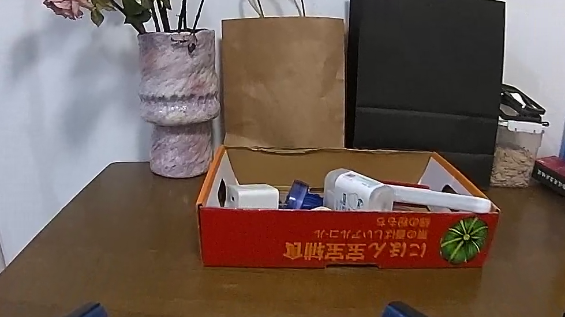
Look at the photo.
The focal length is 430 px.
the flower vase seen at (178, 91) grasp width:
12 cm
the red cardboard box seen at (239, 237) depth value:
43 cm
